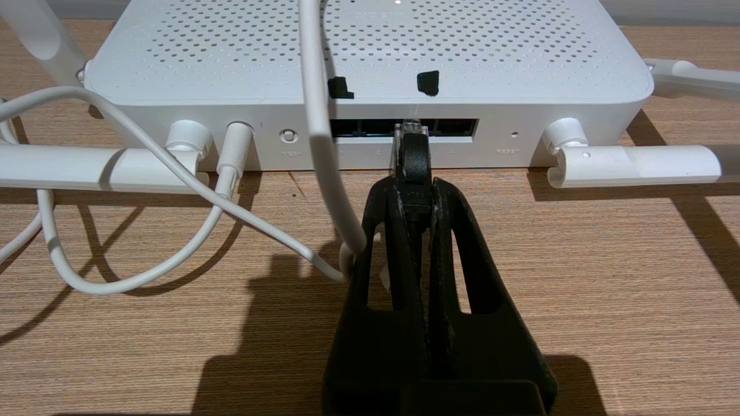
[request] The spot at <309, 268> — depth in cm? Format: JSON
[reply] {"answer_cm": 13.3}
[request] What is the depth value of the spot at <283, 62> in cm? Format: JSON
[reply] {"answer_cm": 14.1}
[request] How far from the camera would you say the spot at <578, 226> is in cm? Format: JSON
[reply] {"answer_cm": 14.5}
